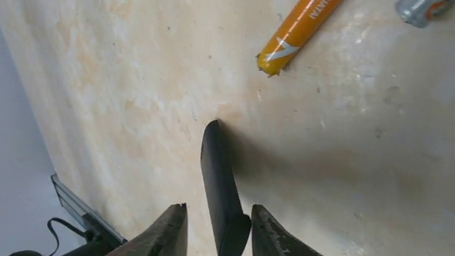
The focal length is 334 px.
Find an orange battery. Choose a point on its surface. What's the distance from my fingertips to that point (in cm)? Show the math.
Where the fingertips would meet: at (218, 210), depth ≈ 14.9 cm
Orange battery: at (306, 23), depth ≈ 10.5 cm
Ahead = object depth − fingertip depth = 10.5 − 14.9 = -4.4 cm
Right of the fingertips ≈ 2.9 cm
Down from the fingertips ≈ -6.5 cm
Total distance = √(ahead² + right² + down²) = √((-4.4)² + 2.9² + (-6.5)²) = 8.4 cm
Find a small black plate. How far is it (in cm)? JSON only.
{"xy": [220, 186], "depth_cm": 14.6}
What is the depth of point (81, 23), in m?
0.27
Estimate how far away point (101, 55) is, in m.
0.26
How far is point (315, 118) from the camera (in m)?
0.13
